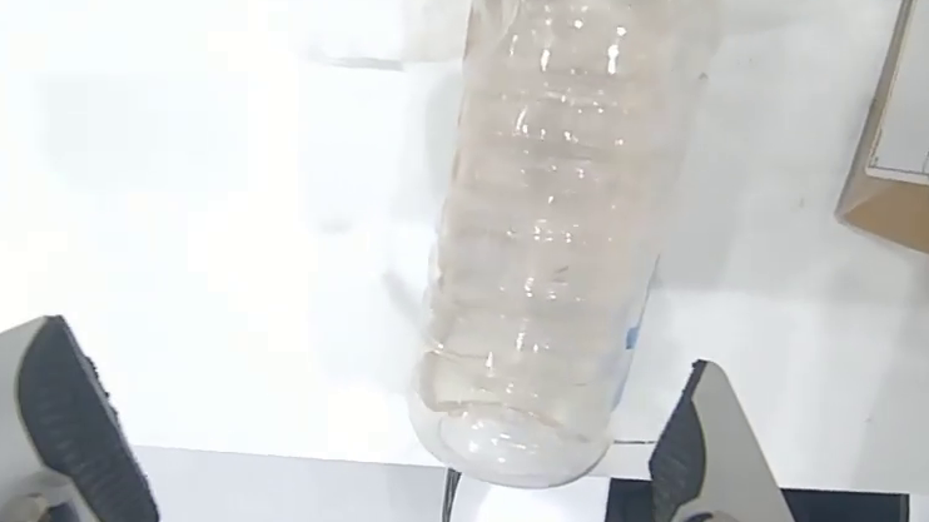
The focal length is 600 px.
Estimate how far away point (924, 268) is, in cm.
19.8
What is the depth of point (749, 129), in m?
0.188
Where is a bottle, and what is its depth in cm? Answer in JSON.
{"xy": [594, 26], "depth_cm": 13.1}
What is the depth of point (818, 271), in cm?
20.4
